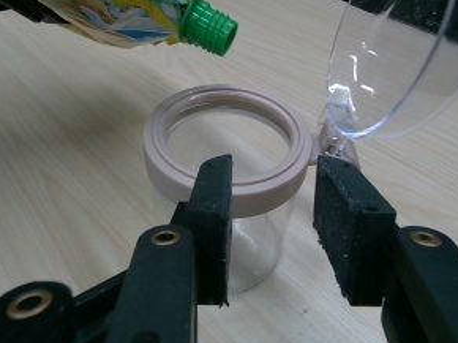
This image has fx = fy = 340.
The estimated width of the small green cap is 1.6 cm.
The longest side of the small green cap is approximately 2.3 cm.
The distance from the camera to the small green cap comes out to 14.4 cm.
